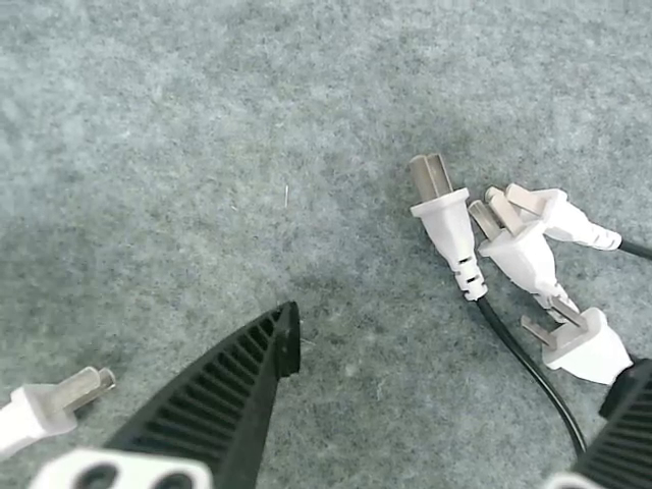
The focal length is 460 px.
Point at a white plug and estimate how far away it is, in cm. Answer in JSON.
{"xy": [548, 206], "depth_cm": 15.6}
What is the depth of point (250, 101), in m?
0.168
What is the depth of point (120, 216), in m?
0.151
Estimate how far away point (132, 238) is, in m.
0.150
